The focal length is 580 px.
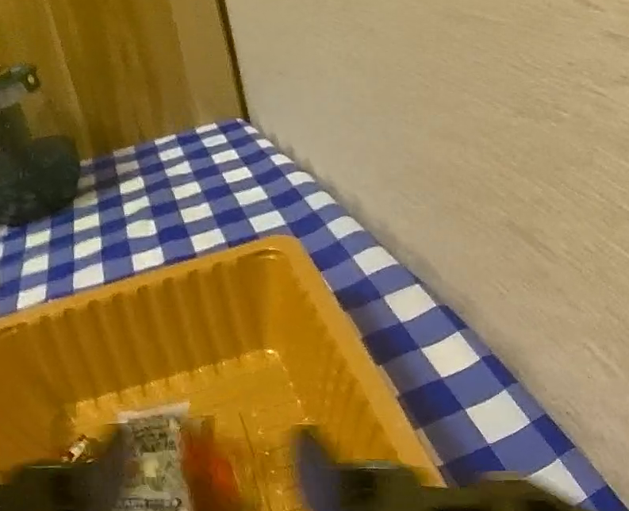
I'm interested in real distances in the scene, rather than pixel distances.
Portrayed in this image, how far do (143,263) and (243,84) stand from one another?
1.107 ft

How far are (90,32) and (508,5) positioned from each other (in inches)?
21.54

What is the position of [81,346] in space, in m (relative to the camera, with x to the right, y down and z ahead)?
(-0.143, 0.056, 0.345)

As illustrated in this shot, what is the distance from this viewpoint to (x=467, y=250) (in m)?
0.35

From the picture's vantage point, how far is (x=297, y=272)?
33.8 centimetres

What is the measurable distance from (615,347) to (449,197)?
0.471 ft

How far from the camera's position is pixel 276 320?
1.198 ft

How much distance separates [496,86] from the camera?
27.3 centimetres

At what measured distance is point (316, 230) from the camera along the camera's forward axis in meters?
0.49

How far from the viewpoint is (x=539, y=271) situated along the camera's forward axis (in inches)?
11.25

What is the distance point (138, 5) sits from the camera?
643 millimetres

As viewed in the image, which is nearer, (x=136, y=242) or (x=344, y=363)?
(x=344, y=363)

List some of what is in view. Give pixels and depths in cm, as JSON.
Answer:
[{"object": "grey packet", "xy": [155, 477], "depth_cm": 27.2}]

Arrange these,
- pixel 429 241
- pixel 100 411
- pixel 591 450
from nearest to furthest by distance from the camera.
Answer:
pixel 591 450 < pixel 100 411 < pixel 429 241

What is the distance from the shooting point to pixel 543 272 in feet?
0.93

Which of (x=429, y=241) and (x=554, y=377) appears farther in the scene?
(x=429, y=241)

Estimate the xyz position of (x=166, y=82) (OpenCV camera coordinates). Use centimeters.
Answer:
(-17.8, -21.7, 70.0)

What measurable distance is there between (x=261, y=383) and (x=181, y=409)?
0.06 m
